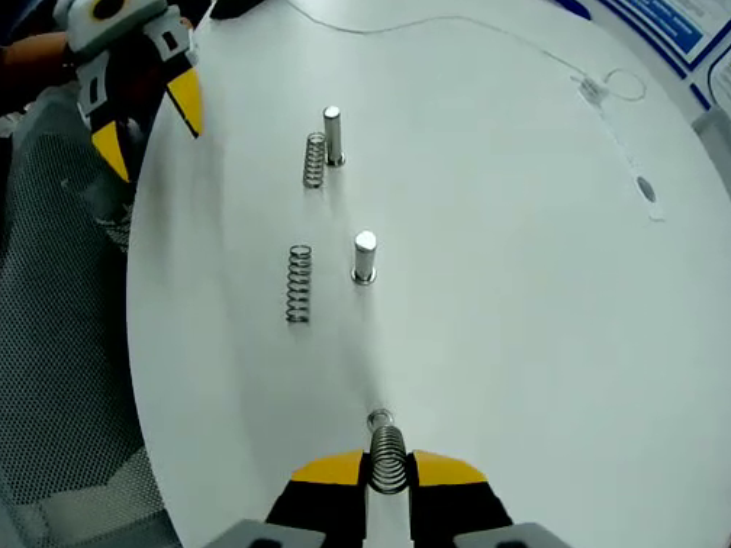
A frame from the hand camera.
### i need the depth for the surface at (431, 337)
I need it in cm. Digits only.
20.3

### How far do you reckon the held spring at pixel (387, 460) is from the surface at (583, 213) (cm)? Digits only.
28.3

### If you measured from the camera, how much farther would the surface at (583, 213) be than the held spring at pixel (387, 460) (cm)? Digits only.
13.8

### What depth would a depth sensor at the camera report for the surface at (538, 313) (cm)? Digits only.
21.0

### The surface at (282, 179) is how far from the camera (cm)? Digits only.
23.9

### What is the true 3D distance from the surface at (457, 276) to the surface at (211, 331) (cm)? Digits only.
18.4

### What's farther from the viewpoint: the surface at (322, 479) or the surface at (457, 276)?
surface at (457, 276)

### Guess how far the surface at (211, 331) is from the lens. I need it in cm. Digits only.
19.9

